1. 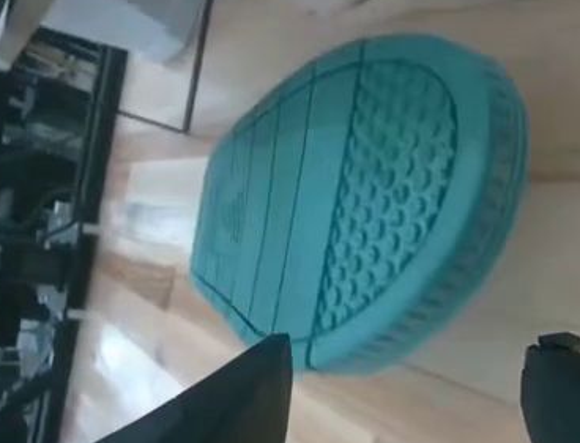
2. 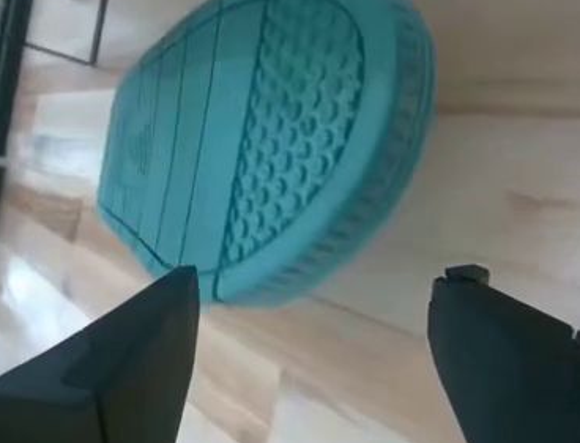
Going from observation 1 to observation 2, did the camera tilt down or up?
down

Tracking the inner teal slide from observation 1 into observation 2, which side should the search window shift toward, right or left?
left

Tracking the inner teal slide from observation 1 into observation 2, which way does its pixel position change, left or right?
left

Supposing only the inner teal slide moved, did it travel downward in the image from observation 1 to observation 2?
no

